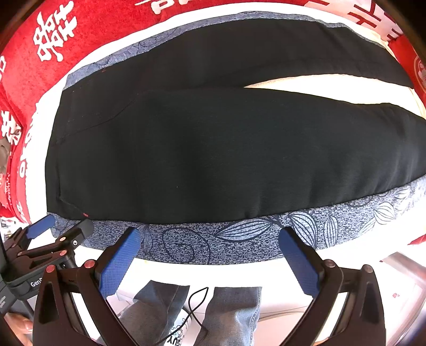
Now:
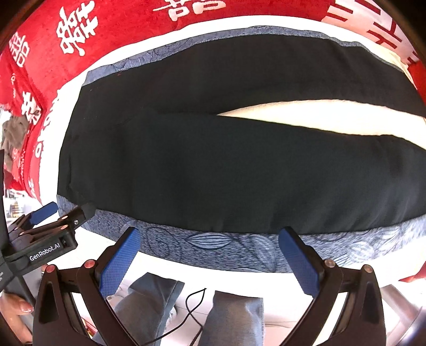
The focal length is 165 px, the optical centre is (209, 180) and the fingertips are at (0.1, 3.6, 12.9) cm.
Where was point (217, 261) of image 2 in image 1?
[253, 252]
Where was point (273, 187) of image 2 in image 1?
[307, 157]
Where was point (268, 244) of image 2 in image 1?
[307, 220]
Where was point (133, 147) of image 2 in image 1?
[133, 138]
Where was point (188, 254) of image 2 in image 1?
[218, 252]
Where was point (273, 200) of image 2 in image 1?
[309, 172]
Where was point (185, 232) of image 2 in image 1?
[214, 226]
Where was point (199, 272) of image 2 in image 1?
[233, 270]
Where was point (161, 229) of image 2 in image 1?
[182, 229]
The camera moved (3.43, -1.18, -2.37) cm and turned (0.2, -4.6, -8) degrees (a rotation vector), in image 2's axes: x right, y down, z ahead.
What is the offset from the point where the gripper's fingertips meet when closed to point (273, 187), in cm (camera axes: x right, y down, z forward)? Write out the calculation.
Match in image 1: (307, 157)
Lens distortion: too large to triangulate
Depth by eye ~ 12.8 cm
Right of the camera ~ 5.2 cm
Down from the camera ~ 0.6 cm
Offset = (right, down, depth) - fingertips = (5.2, 0.6, 12.8) - (0.1, 3.6, 12.9) = (5.1, -3.0, -0.1) cm
Is that point where the fingertips would close? no
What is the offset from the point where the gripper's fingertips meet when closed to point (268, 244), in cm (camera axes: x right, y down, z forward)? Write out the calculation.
Match in image 1: (307, 220)
Lens distortion: too large to triangulate
Depth by eye ~ 13.7 cm
Right of the camera ~ 5.5 cm
Down from the camera ~ 5.9 cm
Offset = (right, down, depth) - fingertips = (5.5, 5.9, 13.7) - (0.1, 3.6, 12.9) = (5.4, 2.3, 0.8) cm
Is that point where the fingertips would close? no
